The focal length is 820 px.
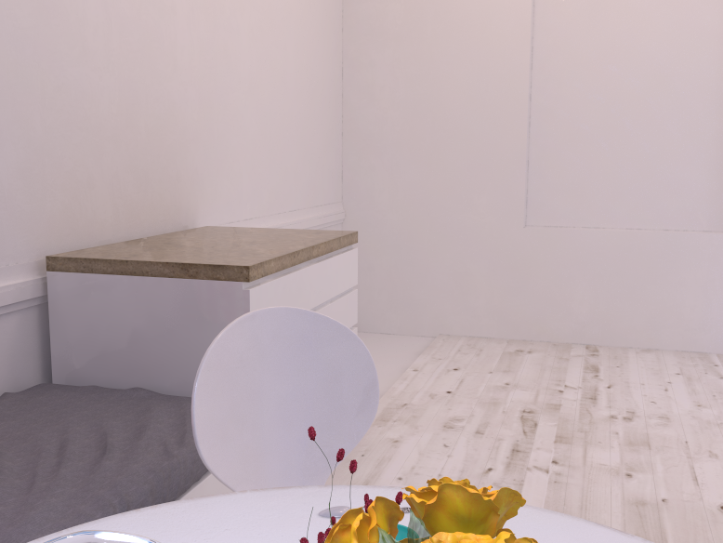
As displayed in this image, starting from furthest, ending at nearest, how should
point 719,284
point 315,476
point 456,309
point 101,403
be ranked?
point 456,309
point 719,284
point 101,403
point 315,476

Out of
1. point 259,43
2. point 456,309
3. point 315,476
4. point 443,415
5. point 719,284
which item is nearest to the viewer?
point 315,476

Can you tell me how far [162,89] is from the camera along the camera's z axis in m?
3.11

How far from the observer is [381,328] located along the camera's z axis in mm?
5341

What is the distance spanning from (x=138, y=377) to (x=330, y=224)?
2766 millimetres

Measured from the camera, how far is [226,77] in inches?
143

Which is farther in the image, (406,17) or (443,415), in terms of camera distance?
(406,17)

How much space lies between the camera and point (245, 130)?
3.84 metres

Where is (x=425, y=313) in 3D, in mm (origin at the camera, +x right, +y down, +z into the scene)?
(405, 269, 5243)

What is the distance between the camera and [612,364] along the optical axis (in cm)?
452

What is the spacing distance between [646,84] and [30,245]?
3699 millimetres

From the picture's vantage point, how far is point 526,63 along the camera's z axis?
4.86m

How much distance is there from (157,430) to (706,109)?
394cm

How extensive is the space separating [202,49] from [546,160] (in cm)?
244

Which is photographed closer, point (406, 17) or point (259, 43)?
point (259, 43)

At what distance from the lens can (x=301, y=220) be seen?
14.9 ft

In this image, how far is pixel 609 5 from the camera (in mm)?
4817

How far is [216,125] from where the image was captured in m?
3.56

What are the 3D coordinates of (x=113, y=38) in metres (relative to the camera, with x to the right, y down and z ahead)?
(-0.84, -0.79, 2.79)

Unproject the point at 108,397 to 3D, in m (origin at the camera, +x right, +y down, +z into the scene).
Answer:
(-0.70, 0.35, 2.26)

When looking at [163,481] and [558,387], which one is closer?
[163,481]

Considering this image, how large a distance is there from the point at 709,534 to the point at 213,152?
238 cm

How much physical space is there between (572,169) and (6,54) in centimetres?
353
